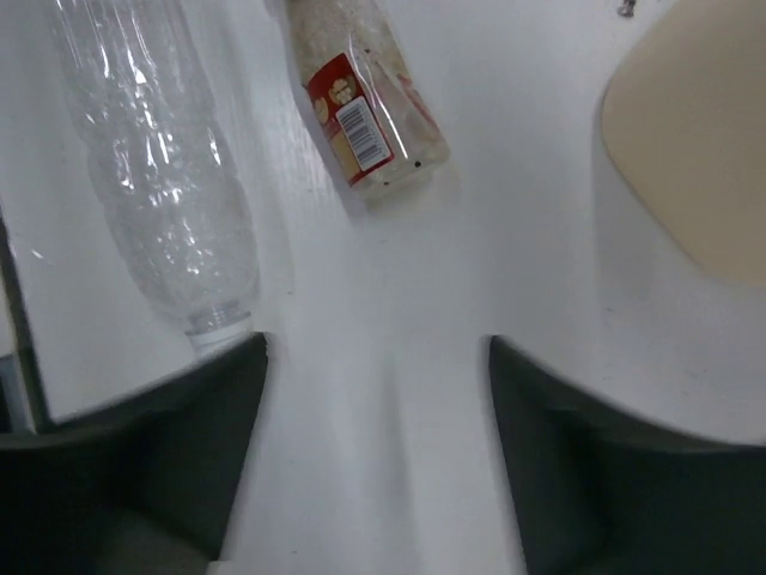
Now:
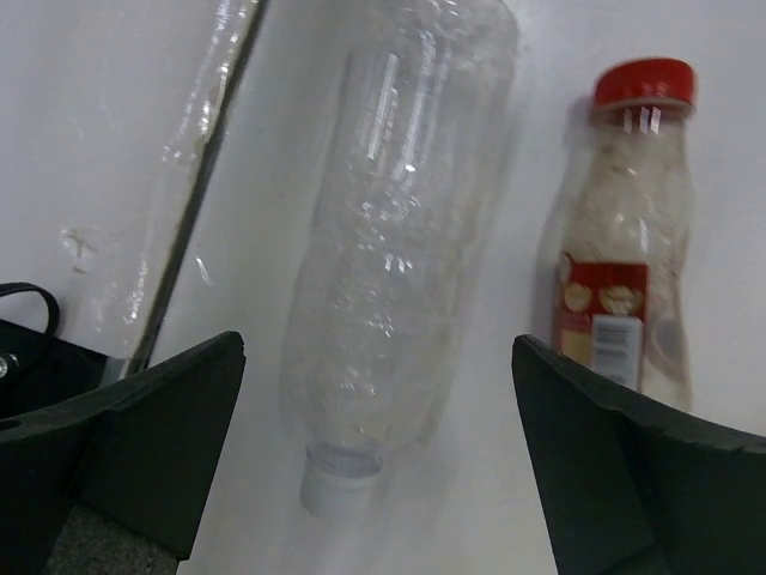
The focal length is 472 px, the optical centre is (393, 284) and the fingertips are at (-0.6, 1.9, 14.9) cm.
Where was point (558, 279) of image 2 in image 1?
[312, 110]
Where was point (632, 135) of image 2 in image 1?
out of view
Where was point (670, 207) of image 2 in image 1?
[337, 1]
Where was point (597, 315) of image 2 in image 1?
[337, 112]
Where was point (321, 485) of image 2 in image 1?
[206, 346]
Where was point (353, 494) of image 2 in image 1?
[235, 337]
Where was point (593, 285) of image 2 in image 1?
[323, 93]
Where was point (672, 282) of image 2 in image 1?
[368, 56]
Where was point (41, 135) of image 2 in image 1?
out of view
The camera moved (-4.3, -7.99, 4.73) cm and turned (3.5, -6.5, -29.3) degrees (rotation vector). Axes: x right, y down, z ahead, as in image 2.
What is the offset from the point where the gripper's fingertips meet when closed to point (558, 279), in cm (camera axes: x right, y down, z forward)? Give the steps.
Match in image 1: (312, 110)
Lens distortion: small
Without the rotation = (312, 110) rotated by (-3.5, 6.5, 29.3) degrees = (451, 138)
Parallax in y = 138 − 279 = -141 px
Pixels from centre = 138 − 284 = -146 px
Depth = (focal length × move down − pixels from centre × move ahead) / parallax = (472 × (-7.99) − (-146) × 4.73) / (-141) = (-3771.28 − (-690.58)) / (-141) = -3080.7 / (-141) = 21.8 cm
Right of the camera = (x − centre x) × depth / focal length = (558 − 393) × 21.8 / 472 = 7.6 cm
Down from the camera = (y − centre y) × depth / focal length = (279 − 284) × 21.8 / 472 = -0.2 cm
Offset = (right, down, depth) − fingertips = (7.6, -0.2, 21.8) − (-0.6, 1.9, 14.9) = (8.2, -2.1, 6.9) cm
Between the fingers? no
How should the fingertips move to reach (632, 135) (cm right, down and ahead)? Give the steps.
Match in image 1: out of view, so can't triangulate
Depth ≈ 19.5 cm
Right of the camera = (x − centre x) × depth / focal length = (632 − 393) × 19.5 / 472 = 9.9 cm
Down from the camera = (y − centre y) × depth / focal length = (135 − 284) × 19.5 / 472 = -6.2 cm
Offset = (right, down, depth) − fingertips = (9.9, -6.2, 19.5) − (-0.6, 1.9, 14.9) = (10.5, -8.1, 4.6) cm
Between the fingers? no
